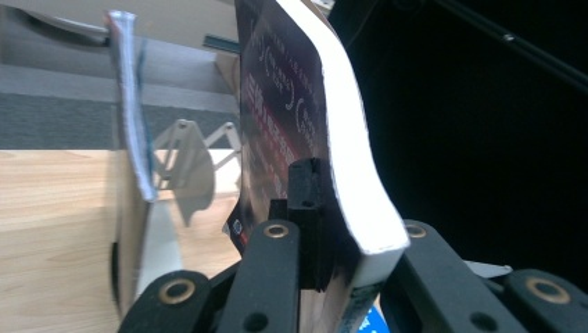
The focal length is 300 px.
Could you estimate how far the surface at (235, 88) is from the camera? 198 cm
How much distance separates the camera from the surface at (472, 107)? 120 cm
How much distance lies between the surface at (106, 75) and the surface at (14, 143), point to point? 63 cm
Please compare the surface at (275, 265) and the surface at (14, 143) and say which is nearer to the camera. the surface at (275, 265)
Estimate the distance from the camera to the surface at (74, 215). 39 cm
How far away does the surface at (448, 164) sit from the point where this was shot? 128 cm
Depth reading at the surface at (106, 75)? 157 cm
